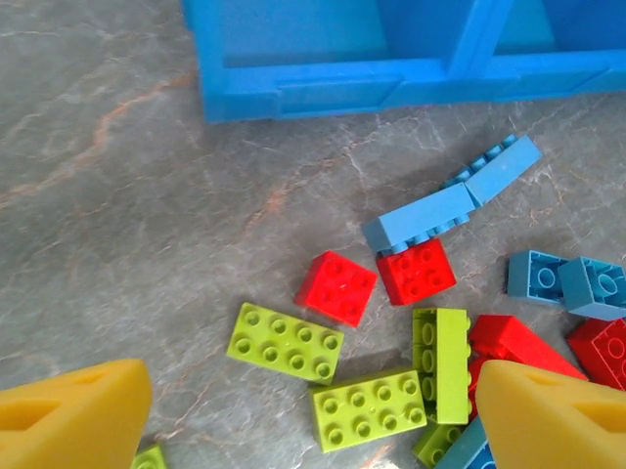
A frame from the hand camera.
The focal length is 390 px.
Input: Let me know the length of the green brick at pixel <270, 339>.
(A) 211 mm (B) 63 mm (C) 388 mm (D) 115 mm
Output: (B)
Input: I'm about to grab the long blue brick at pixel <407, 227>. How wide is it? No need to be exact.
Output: 25 mm
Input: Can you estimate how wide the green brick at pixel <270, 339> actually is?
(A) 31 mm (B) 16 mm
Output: (A)
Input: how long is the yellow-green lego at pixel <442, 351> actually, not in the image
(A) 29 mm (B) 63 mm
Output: (B)
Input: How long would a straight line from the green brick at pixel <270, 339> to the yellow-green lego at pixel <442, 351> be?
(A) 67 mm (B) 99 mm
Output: (B)
